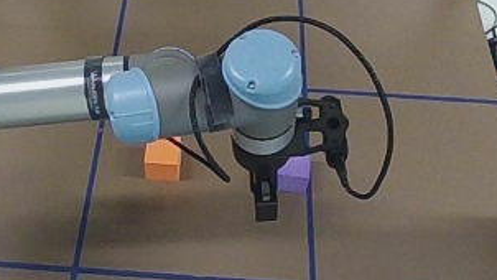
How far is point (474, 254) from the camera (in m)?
1.036
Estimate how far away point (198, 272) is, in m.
1.018
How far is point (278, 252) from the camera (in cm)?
104.1
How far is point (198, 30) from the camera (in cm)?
133.3
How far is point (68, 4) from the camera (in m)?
1.373
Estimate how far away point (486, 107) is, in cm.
121.4
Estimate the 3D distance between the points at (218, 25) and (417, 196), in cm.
54.3
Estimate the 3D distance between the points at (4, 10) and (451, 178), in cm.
99.0
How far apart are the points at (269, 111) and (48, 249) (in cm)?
60.4
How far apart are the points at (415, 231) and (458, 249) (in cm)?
7.4
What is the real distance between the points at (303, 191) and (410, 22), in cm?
50.7
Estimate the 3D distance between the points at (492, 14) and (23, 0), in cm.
113.0
